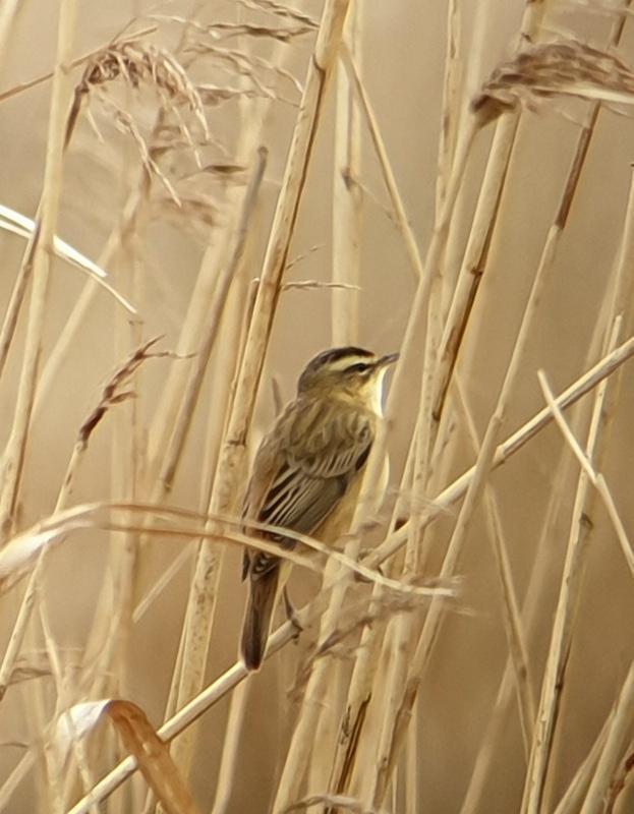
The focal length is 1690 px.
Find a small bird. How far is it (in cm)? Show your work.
Pixel: (310, 471)
Edge pixels: (243, 660), (359, 349)
Size in the image = sqrt((359 - 243)**2 + (660 - 349)**2) = 332 px
Physical size ~ 10.8 cm
Distance from the camera = focal length * physical size / size in the image = 1690 * 10.8 / 332 = 55.0 cm
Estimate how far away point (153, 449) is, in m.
0.518
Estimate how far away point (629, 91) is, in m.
0.372
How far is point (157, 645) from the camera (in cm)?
71.4
